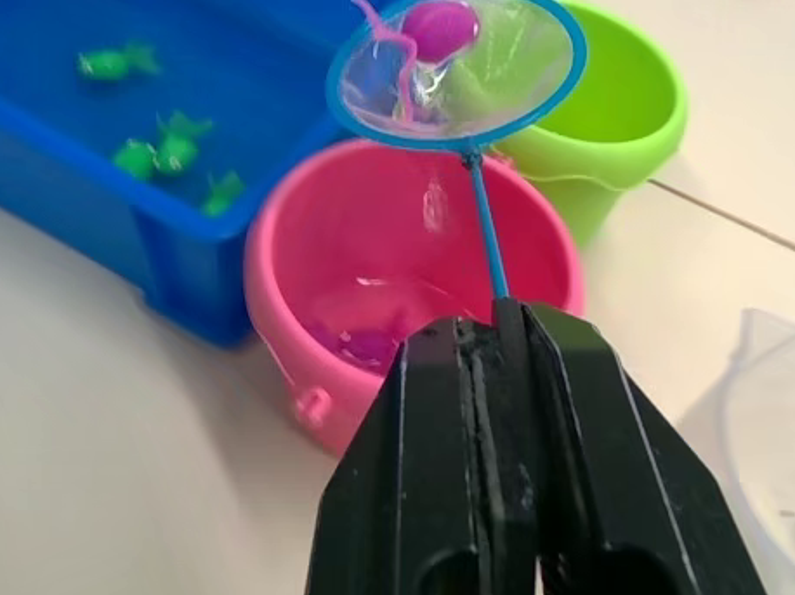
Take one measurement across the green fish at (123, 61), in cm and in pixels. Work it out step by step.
Actual size ≈ 3.8 cm
Edges: (79, 70), (154, 56)
Apparent size = √((154 − 79)² + (70 − 56)²) = 76 px
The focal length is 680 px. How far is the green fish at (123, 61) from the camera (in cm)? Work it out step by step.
Depth = focal length × actual size ÷ apparent size = 680 × 3.8 ÷ 76 = 34.0 cm
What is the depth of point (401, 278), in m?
0.29
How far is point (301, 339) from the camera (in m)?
0.20
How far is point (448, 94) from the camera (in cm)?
19.8
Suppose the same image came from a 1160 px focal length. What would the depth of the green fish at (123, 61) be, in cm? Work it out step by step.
Depth = focal length × actual size ÷ apparent size = 1160 × 3.8 ÷ 76 = 58.0 cm
